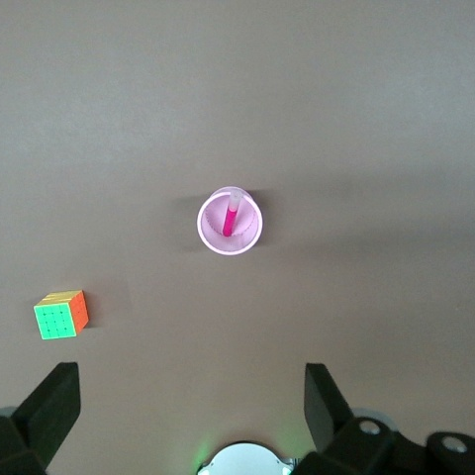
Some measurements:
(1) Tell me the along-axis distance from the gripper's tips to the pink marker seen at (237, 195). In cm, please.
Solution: Approximately 36.3 cm.
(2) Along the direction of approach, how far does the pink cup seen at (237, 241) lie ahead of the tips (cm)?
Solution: Approx. 43.1 cm.
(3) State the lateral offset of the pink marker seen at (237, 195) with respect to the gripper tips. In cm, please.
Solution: Should be 3.7 cm right.
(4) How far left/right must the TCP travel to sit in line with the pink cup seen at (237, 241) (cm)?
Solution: That's 4.1 cm right.
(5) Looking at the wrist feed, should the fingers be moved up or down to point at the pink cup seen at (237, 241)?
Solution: Needs to go up.
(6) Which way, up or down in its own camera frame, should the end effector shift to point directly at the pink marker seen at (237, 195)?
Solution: Looks like up.
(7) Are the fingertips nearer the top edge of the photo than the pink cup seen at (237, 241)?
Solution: No.
